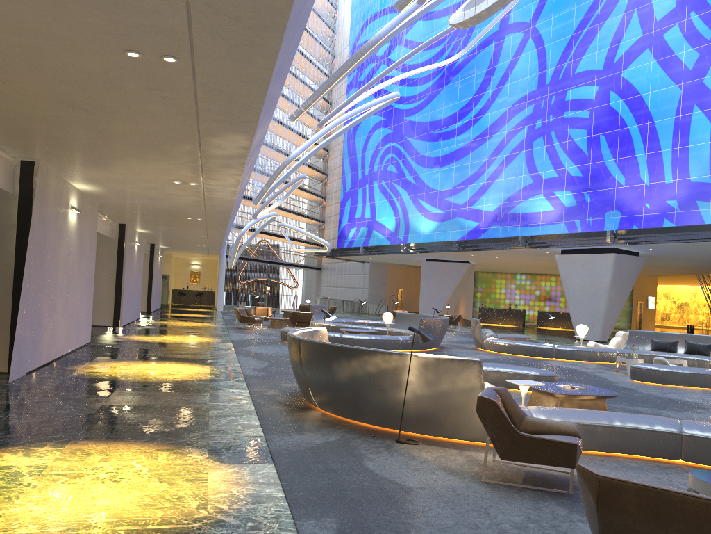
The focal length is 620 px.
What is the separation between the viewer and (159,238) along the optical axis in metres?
26.7

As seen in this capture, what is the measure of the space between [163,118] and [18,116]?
1803 millimetres

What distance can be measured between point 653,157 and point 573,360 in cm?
1234

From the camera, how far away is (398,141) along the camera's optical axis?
137 feet

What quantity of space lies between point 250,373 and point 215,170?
380 cm

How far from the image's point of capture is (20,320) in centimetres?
946

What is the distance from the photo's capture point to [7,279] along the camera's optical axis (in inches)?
389

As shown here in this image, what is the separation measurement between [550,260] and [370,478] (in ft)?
104

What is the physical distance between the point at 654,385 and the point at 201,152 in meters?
10.5

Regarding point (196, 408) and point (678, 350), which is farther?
point (678, 350)

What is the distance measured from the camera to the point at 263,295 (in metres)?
45.1

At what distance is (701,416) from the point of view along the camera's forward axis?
962 cm

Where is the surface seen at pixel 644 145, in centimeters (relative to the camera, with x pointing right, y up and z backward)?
(1209, 594, -2572)

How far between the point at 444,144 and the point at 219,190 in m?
27.5

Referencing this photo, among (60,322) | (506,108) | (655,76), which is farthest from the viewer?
(506,108)

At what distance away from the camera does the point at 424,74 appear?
39572 mm

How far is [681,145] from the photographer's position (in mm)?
24324

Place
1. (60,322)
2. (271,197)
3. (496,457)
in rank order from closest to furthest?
(496,457)
(60,322)
(271,197)

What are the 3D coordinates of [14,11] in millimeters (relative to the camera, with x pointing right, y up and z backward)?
(-2382, 1928, -4296)

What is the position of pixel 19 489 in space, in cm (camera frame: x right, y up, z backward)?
(-256, -153, -468)

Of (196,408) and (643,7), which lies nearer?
(196,408)

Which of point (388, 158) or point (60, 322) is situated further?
point (388, 158)

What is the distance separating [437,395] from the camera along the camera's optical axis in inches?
268
